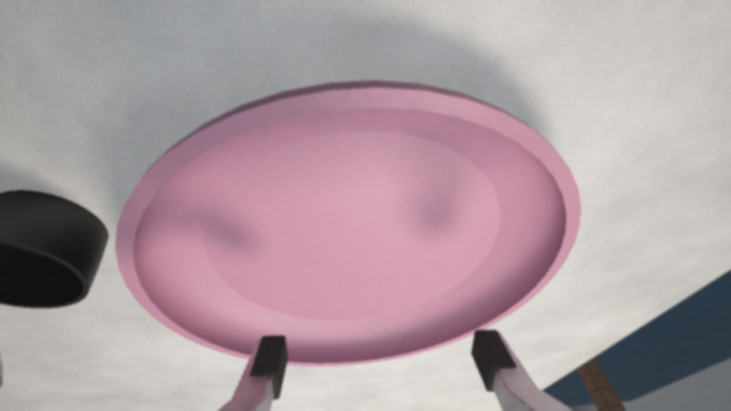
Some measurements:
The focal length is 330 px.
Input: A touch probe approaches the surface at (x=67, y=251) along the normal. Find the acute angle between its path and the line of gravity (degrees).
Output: 86
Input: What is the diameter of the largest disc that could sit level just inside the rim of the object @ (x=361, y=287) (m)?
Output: 0.16
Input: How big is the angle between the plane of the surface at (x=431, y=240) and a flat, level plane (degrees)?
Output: 0
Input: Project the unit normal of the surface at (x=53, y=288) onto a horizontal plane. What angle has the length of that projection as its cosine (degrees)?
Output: 5
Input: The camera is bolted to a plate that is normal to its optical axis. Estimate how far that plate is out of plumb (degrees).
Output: 44
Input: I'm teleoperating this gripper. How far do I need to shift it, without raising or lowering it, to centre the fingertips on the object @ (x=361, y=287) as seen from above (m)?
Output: 0.01
